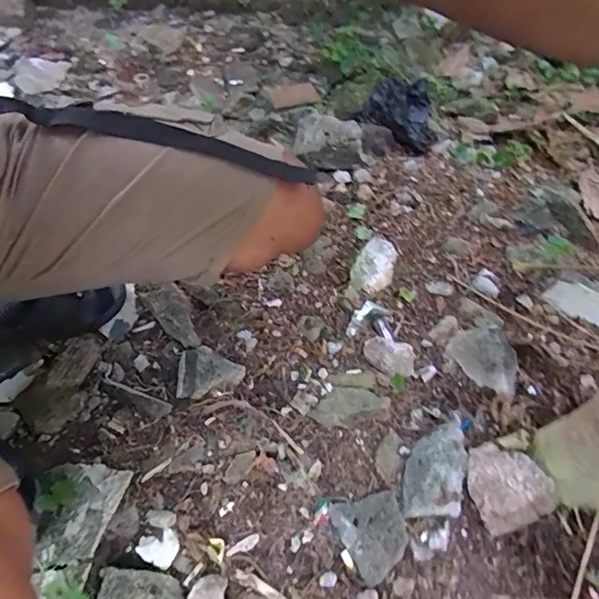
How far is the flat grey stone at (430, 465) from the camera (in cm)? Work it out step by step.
Edges: (453, 413), (440, 515)
True span ≈ 12.8 cm
Span in pixels = √((453 − 440)² + (515 − 413)²) = 103 px
Focal length ≈ 450 px
Distance = focal length × true span ÷ span in pixels = 450 × 12.8 ÷ 103 = 55.9 cm
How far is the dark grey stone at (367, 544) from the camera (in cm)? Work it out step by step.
Edges: (347, 501), (379, 584)
True span ≈ 10.4 cm
Span in pixels = √((379 − 347)² + (584 − 501)²) = 89 px
Distance = focal length × true span ÷ span in pixels = 450 × 10.4 ÷ 89 = 52.6 cm
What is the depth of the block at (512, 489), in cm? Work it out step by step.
Edges: (487, 442), (527, 525)
True span ≈ 11.0 cm
Span in pixels = √((527 − 487)² + (525 − 442)²) = 92 px
Distance = focal length × true span ÷ span in pixels = 450 × 11.0 ÷ 92 = 53.8 cm
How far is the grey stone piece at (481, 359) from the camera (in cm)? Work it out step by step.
Edges: (444, 355), (516, 355)
True span ≈ 10.3 cm
Span in pixels = 516 − 444 = 72 px
Distance = focal length × true span ÷ span in pixels = 450 × 10.3 ÷ 72 = 64.4 cm
